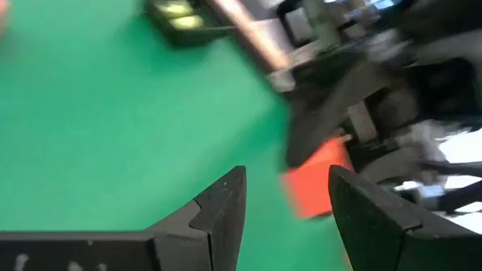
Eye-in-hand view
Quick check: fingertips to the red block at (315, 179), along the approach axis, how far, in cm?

About 2.4 centimeters.

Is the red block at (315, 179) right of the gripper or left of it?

Right.

